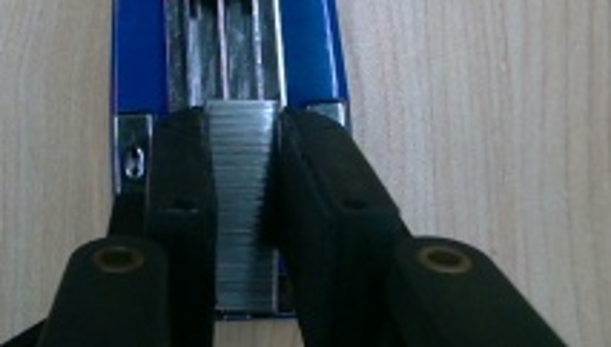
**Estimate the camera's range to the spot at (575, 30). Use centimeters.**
Maybe 16.5 cm.

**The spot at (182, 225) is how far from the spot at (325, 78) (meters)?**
Around 0.079 m.

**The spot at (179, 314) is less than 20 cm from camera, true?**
yes

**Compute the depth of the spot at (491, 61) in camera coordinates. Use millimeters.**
The camera is 163 mm from the spot at (491, 61).

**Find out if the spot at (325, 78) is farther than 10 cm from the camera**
yes

